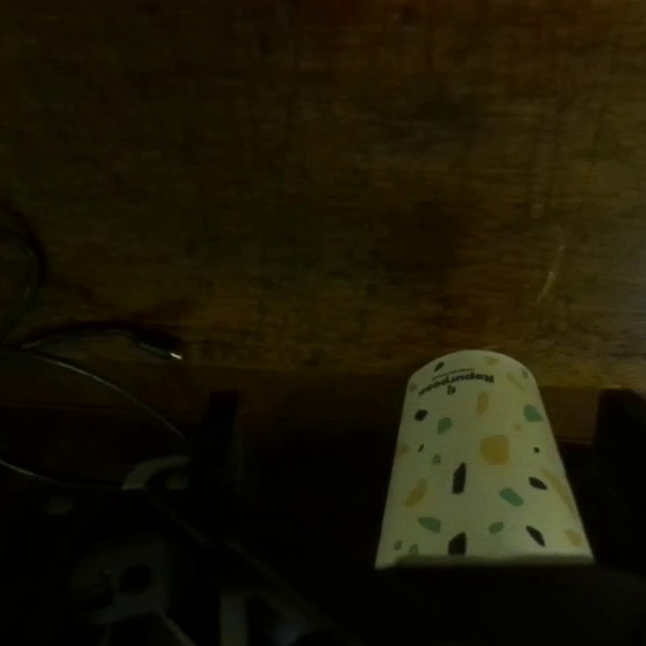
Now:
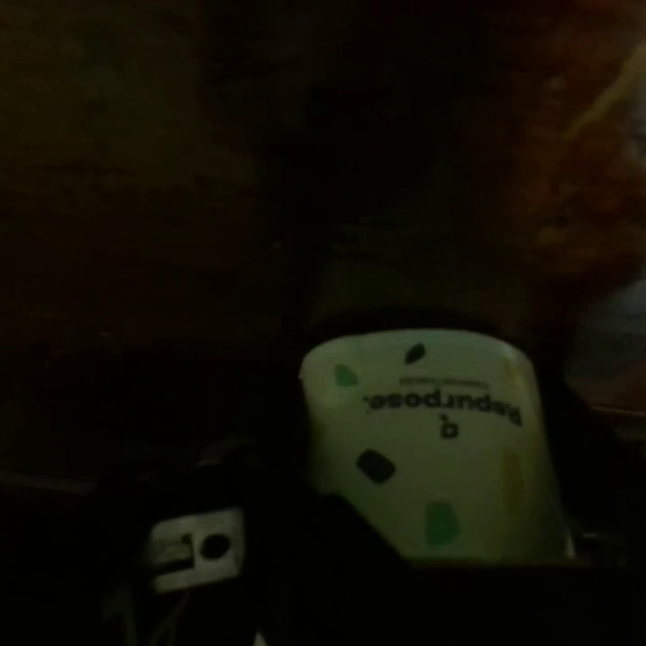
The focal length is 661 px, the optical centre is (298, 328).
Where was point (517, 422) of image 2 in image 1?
moved
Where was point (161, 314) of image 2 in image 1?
[363, 404]
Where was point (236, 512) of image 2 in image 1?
on the gripper
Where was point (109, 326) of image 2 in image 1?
[333, 417]
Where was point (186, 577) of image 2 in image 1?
on the gripper
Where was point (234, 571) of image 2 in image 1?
on the gripper
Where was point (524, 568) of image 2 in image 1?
on the gripper
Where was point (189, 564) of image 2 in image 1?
on the gripper
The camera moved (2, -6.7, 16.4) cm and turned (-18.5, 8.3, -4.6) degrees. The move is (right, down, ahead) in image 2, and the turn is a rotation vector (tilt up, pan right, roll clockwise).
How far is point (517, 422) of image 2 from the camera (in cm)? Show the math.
Match in image 1: it moved, so can't triangulate
Depth ≈ 13.6 cm
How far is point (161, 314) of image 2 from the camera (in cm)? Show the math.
Match in image 1: (363, 404)
Lens distortion: small
Corrected for the turn = (363, 404) rotated by (18.5, -8.3, 4.6) degrees = (269, 189)
Parallax in y = 189 - 314 = -125 px
Pixels from centre = 189 - 328 = -139 px
Depth = (focal length · move down - pixels from centre · move ahead) / parallax = (661 · (-6.7) - (-139) · 16.4) / (-125) = (-4428.7 - (-2279.6)) / (-125) = -2149.1 / (-125) = 17.2 cm
